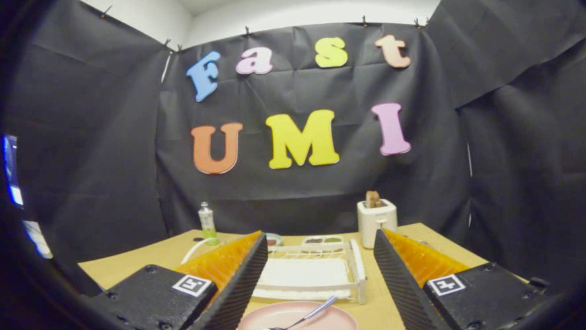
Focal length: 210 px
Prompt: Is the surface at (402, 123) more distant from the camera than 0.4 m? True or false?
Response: true

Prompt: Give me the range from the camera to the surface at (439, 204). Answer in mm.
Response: Approximately 903 mm.

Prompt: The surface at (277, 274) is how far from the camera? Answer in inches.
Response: Approximately 19.8 in.

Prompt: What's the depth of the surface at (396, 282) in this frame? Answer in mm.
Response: Approximately 88 mm.

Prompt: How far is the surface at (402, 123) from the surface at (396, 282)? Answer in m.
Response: It's about 1.068 m.

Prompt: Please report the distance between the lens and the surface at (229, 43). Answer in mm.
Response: Around 1163 mm.

